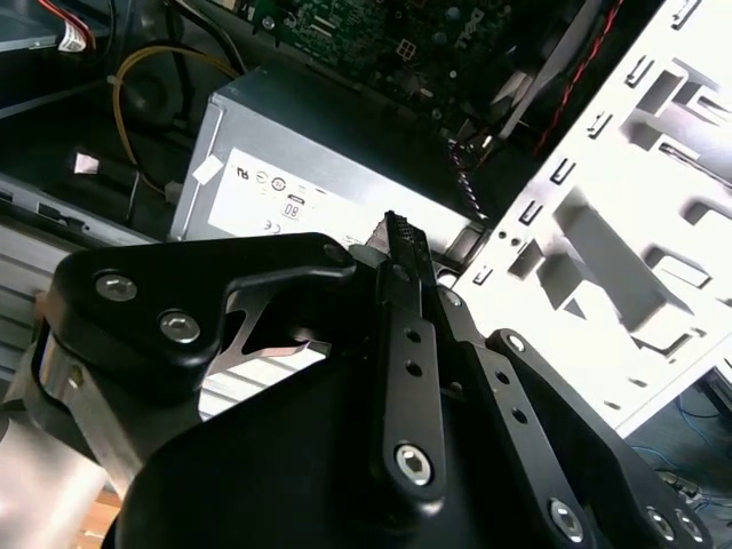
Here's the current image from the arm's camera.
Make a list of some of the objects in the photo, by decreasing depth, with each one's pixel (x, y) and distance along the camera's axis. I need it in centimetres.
- green circuit board: [422, 56], 30.9 cm
- yellow cable: [144, 53], 28.1 cm
- red cable: [68, 17], 25.2 cm
- silver power supply: [280, 148], 20.4 cm

